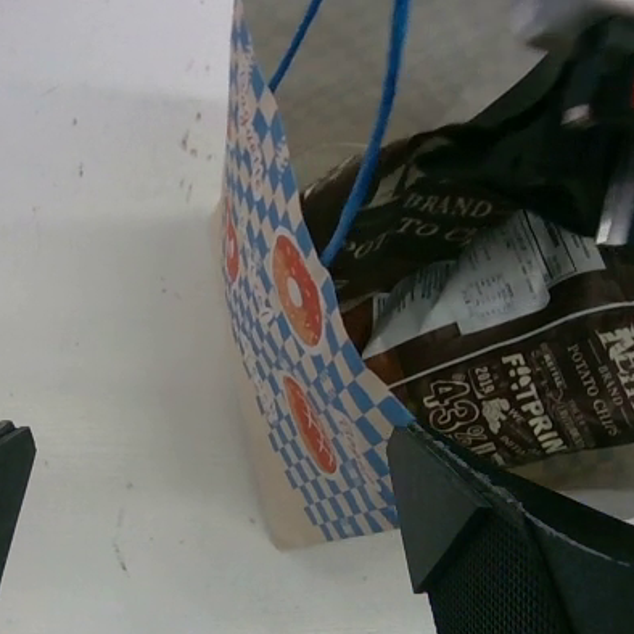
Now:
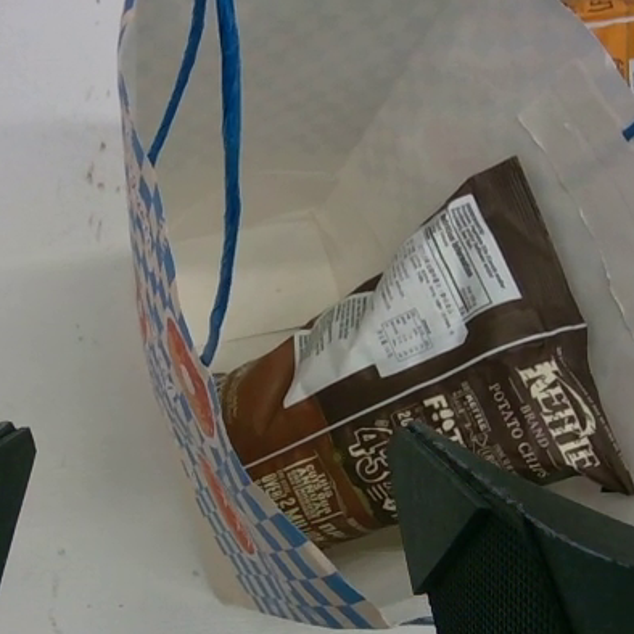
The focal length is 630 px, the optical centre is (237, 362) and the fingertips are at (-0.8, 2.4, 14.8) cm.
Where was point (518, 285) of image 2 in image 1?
[603, 257]
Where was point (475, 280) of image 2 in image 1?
[561, 250]
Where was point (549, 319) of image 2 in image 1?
[630, 291]
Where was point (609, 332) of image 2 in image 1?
out of view
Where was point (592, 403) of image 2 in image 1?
out of view
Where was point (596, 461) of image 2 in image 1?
out of view
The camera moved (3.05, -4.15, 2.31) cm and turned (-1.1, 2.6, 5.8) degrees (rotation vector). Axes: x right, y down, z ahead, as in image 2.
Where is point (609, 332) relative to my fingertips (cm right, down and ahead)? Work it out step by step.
Same point in image 1: out of view, so can't triangulate
Estimated depth ≈ 29.7 cm
Right of the camera ≈ 17.8 cm
Down from the camera ≈ -1.4 cm
Offset = (right, down, depth) − fingertips = (17.8, -1.4, 29.7) − (-0.8, 2.4, 14.8) = (18.6, -3.8, 14.9) cm
Would the fingertips close on that exact spot? no
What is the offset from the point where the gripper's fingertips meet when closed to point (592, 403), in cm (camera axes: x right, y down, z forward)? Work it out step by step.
Same point in image 1: out of view, so can't triangulate
Estimated depth ≈ 28.9 cm
Right of the camera ≈ 16.5 cm
Down from the camera ≈ 1.9 cm
Offset = (right, down, depth) − fingertips = (16.5, 1.9, 28.9) − (-0.8, 2.4, 14.8) = (17.3, -0.5, 14.1) cm
Would the fingertips close on that exact spot? no
